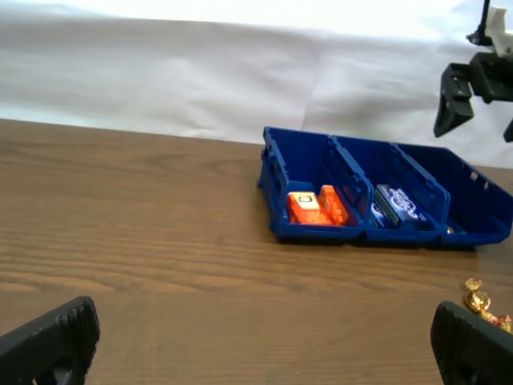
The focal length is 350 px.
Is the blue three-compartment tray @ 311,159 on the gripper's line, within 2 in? Nope.
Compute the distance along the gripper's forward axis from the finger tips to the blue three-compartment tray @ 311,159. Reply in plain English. The remaining forward travel before the fingers are even with the blue three-compartment tray @ 311,159 is 0.415 m.
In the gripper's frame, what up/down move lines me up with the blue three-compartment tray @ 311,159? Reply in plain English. The TCP, moving up or down in the gripper frame to center on the blue three-compartment tray @ 311,159, needs to go 0.112 m down.
